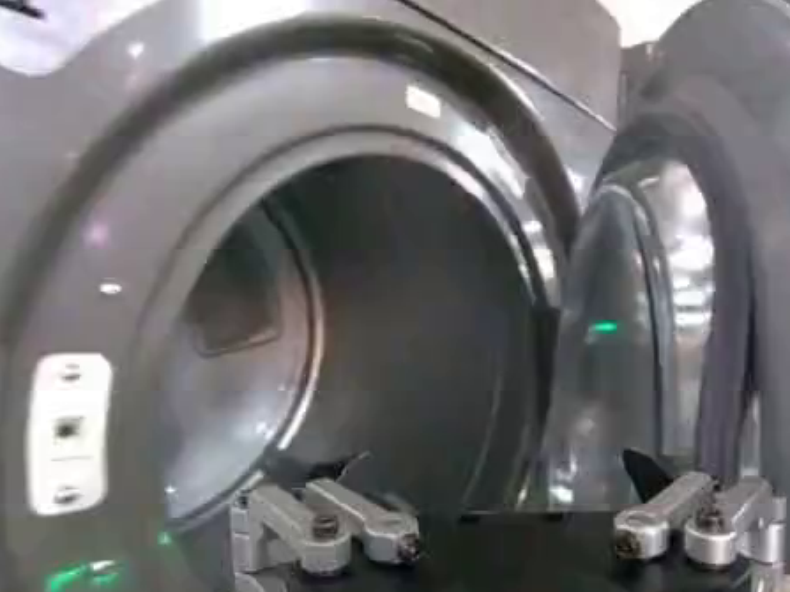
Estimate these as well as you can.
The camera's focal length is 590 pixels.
real length of the white label seen at (73, 379): 3.3 in.
the white label seen at (73, 379) z-depth: 12.2 in.
